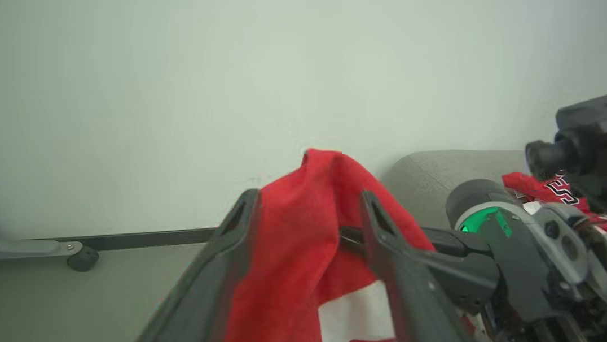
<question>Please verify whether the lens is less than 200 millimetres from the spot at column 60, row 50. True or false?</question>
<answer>False</answer>
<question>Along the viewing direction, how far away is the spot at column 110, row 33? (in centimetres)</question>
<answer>It's 51.5 centimetres away.</answer>
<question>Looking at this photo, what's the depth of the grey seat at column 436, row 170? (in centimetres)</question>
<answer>About 68.7 centimetres from the camera.</answer>
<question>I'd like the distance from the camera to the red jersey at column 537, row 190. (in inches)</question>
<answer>About 20.2 inches.</answer>
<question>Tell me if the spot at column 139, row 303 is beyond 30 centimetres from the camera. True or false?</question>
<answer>True</answer>
